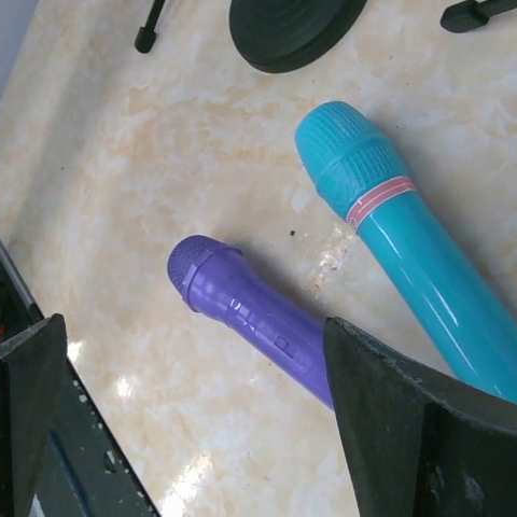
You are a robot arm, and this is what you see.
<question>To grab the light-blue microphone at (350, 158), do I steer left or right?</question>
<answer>From what I can see, right.</answer>
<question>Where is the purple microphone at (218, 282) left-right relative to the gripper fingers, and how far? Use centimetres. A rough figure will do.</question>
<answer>Roughly 1 centimetre right.</answer>
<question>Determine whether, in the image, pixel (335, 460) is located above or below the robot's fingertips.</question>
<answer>Pixel (335, 460) appears below the robot's fingertips in the image.</answer>
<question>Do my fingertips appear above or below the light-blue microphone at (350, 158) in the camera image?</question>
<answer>In the camera image, the fingertips are below the light-blue microphone at (350, 158).</answer>
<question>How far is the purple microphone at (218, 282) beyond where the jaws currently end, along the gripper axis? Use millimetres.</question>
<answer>About 91 millimetres.</answer>
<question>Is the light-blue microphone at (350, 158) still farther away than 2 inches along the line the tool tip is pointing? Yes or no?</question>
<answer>yes</answer>
